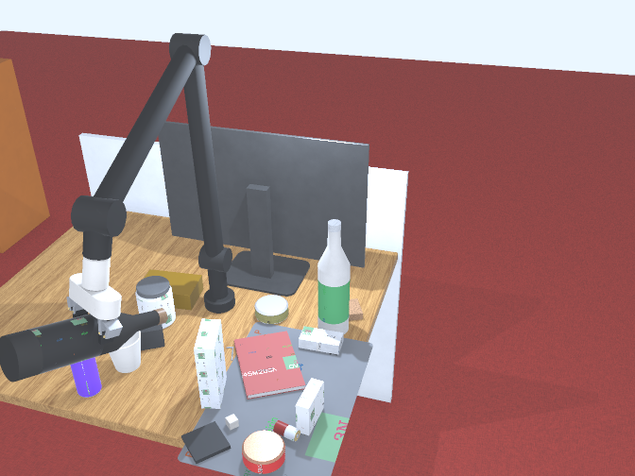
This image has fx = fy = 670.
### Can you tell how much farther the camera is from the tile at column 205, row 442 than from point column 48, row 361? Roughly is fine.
0.3 m.

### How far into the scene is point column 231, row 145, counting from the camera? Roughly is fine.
1.7 m.

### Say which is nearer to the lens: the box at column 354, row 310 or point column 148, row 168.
The box at column 354, row 310.

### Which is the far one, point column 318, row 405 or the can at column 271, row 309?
The can at column 271, row 309.

